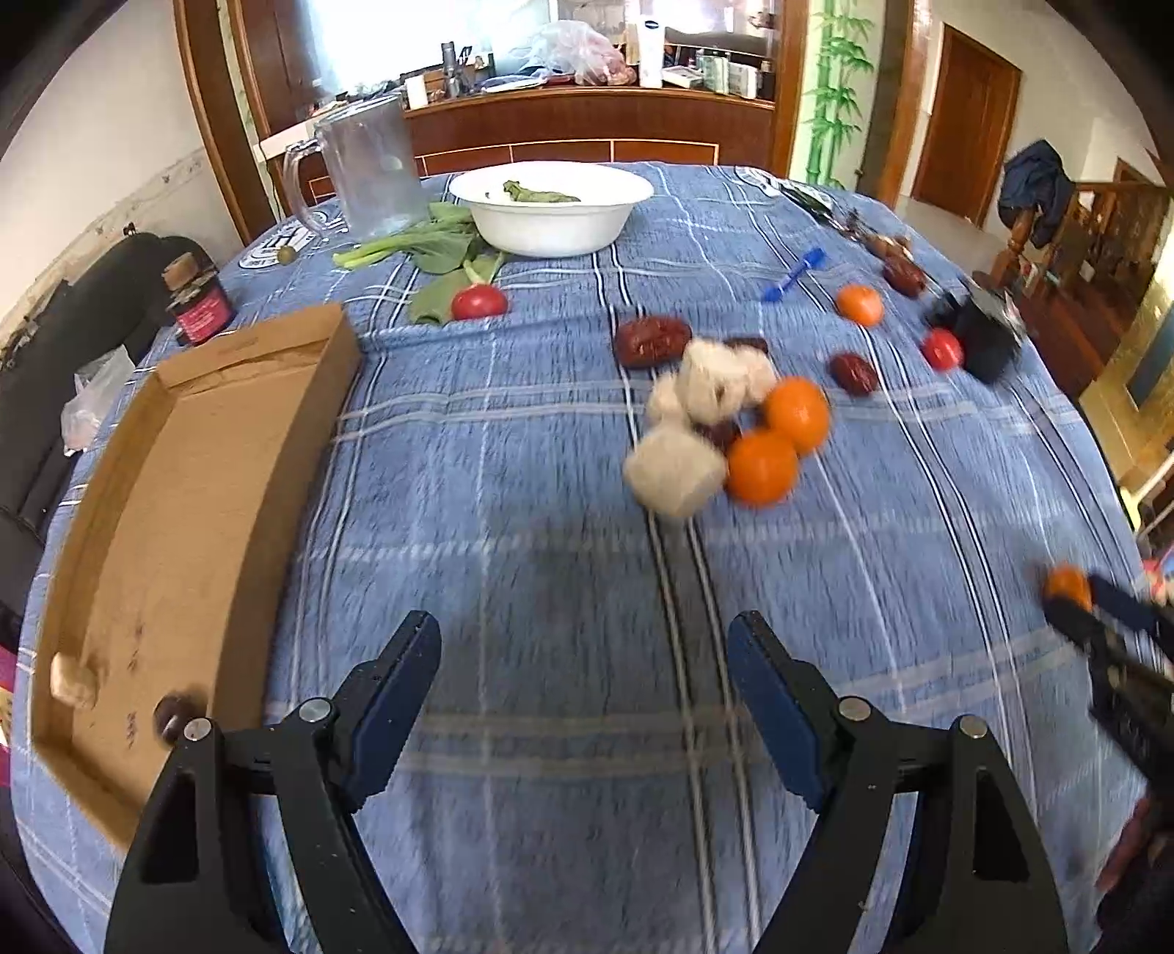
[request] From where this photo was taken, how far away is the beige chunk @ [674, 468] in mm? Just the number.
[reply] 163
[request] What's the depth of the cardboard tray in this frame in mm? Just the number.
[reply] 206
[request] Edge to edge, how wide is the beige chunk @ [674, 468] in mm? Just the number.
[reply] 34
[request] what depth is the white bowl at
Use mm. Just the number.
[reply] 265
